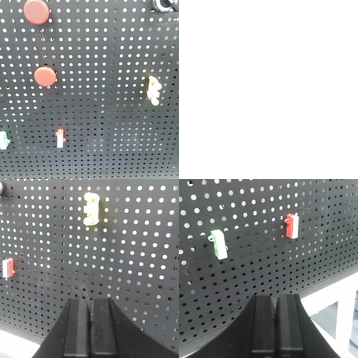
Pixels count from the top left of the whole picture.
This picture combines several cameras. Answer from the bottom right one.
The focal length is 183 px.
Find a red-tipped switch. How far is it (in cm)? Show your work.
Pixel: (292, 226)
Opposite edges: (290, 237), (291, 214)
Size in pixels = √((291 - 290)² + (237 - 214)²) = 23 px
True size ≈ 3.9 cm
Distance from the camera = focal length × true size / size in pixels = 183 × 3.9 / 23 = 31.0 cm
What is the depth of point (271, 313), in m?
0.09
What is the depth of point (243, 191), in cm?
26.3
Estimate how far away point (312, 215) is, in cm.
34.5
